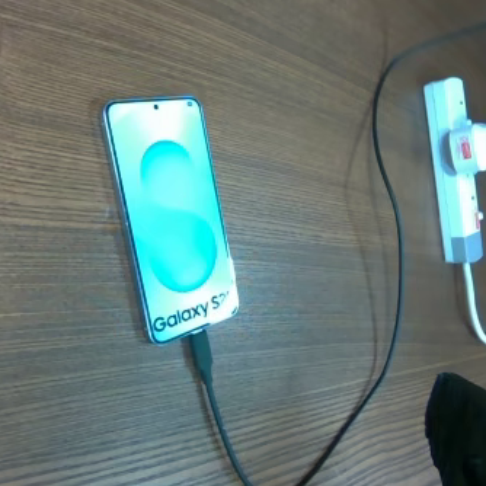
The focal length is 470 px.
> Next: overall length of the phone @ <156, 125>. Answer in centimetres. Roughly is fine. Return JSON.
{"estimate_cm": 14}
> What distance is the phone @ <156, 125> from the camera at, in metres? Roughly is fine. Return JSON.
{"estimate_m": 0.28}
